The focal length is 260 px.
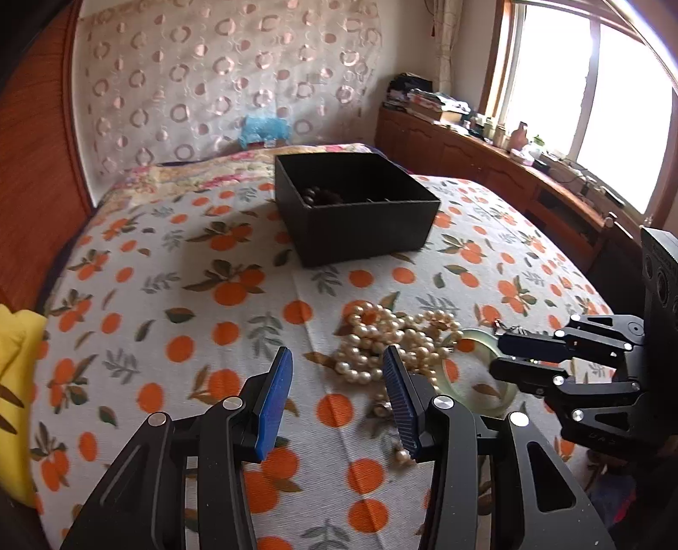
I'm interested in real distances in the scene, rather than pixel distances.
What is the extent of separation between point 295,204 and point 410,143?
1.923 metres

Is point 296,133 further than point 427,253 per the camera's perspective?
Yes

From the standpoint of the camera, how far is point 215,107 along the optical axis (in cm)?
146.1

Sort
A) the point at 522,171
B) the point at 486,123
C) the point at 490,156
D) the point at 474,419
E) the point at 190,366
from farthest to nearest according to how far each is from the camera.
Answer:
the point at 486,123, the point at 490,156, the point at 522,171, the point at 190,366, the point at 474,419

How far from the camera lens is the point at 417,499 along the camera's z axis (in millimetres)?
97

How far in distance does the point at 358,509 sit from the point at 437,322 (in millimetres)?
131

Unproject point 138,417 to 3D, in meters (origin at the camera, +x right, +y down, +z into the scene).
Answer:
(-0.122, 0.084, 0.106)

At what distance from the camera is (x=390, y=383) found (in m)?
0.101

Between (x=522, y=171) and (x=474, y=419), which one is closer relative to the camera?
(x=474, y=419)

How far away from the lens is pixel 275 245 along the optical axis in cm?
23.5

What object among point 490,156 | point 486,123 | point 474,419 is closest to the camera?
point 474,419

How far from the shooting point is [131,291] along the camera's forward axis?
0.173m

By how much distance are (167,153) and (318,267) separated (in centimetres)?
202.2

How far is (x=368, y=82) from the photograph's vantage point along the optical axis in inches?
67.91

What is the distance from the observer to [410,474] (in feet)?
0.355

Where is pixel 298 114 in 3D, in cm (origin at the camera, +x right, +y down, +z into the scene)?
(-31.6, -126.5, 175.9)

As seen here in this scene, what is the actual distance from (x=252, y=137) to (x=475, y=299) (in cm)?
195.6

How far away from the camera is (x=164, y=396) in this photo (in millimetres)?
121

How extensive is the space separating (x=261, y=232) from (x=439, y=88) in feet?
7.145

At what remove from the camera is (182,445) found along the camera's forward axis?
0.057 m

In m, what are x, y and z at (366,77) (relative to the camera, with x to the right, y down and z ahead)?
(0.224, -1.625, 1.686)

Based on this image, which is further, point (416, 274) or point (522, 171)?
point (522, 171)

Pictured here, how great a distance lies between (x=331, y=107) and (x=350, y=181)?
192.8cm
